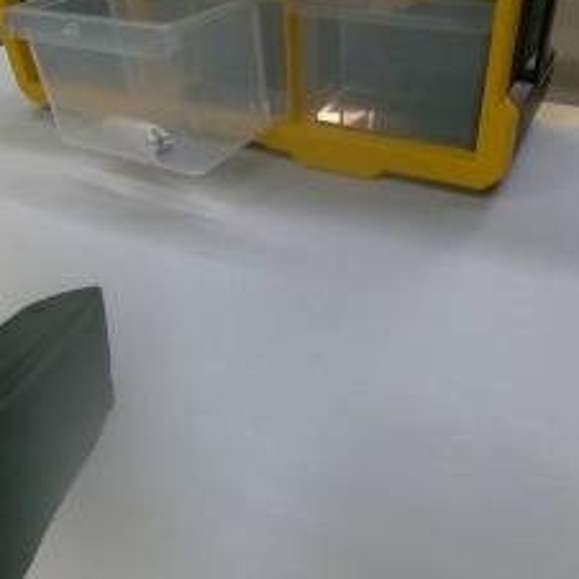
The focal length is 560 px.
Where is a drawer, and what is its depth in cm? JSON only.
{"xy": [147, 80], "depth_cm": 28.0}
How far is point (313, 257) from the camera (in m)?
0.279
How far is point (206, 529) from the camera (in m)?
0.167
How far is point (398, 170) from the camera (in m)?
0.331
